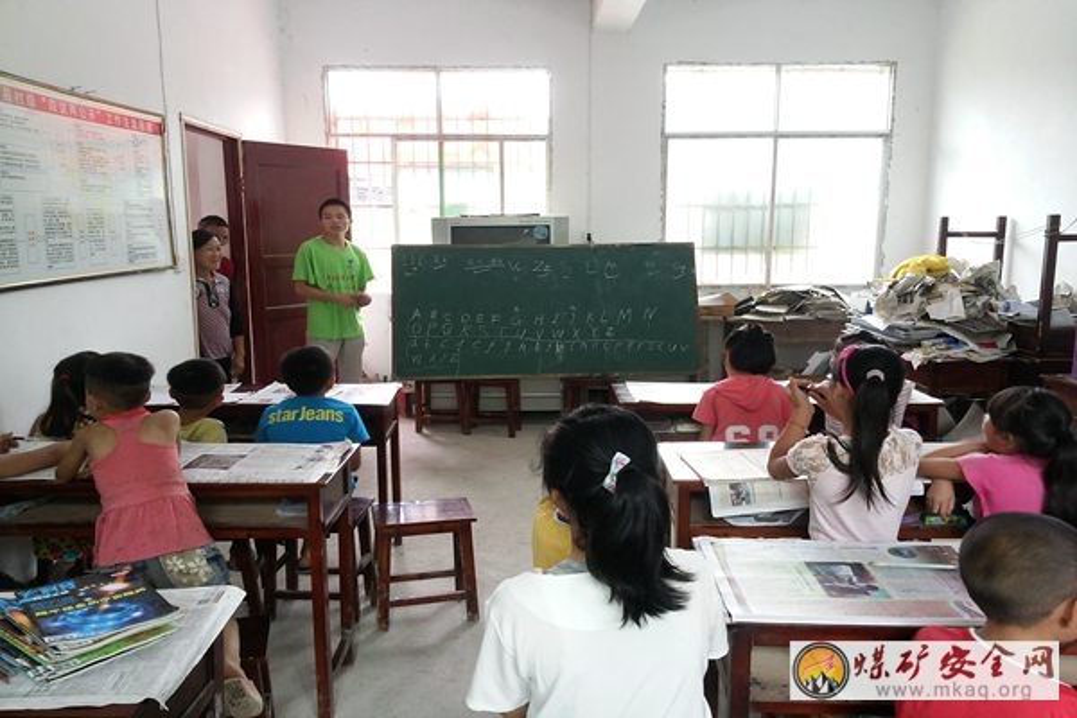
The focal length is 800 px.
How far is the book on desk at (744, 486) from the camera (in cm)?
190.2
